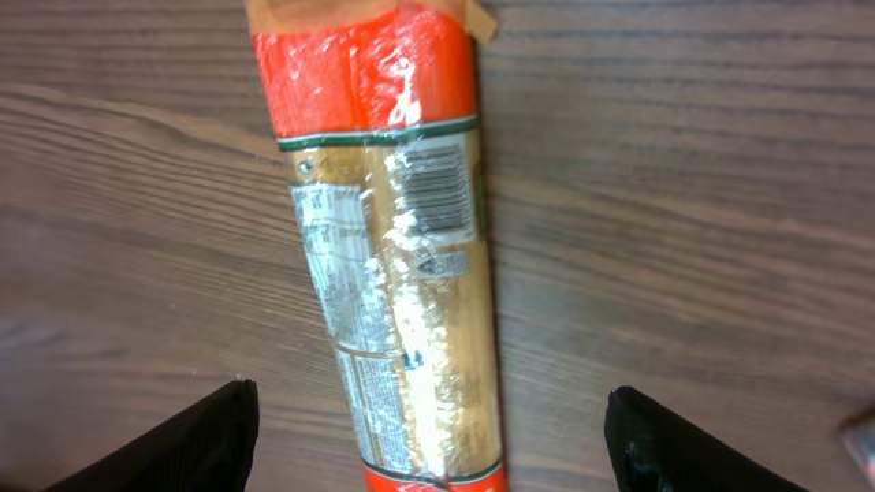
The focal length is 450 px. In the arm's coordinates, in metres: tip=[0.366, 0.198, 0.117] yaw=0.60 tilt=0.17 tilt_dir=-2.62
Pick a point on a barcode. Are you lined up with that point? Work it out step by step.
Barcode: at (435, 175)
Where the gripper would land: (473, 234)
Offset right in the picture ≈ -0.015 m
Offset up in the picture ≈ 0.026 m
Picture right, in the arm's axes = (cos(yaw), sin(yaw)) = (cos(0.60), sin(0.60)) = (0.825, 0.565)
Picture up, in the arm's axes = (-sin(yaw), cos(yaw)) = (-0.565, 0.825)
Move = offset right · picture right + offset up · picture up = -0.015 · (0.825, 0.565) + 0.026 · (-0.565, 0.825) = (-0.027, 0.013) m
New position = tip + move = (0.366, 0.198) + (-0.027, 0.013) = (0.339, 0.211) m
Length of the move = √((-0.027)² + 0.013²) = 0.030 m
Lined up (within 0.02 m)? 0.030 ≥ 0.02, so no
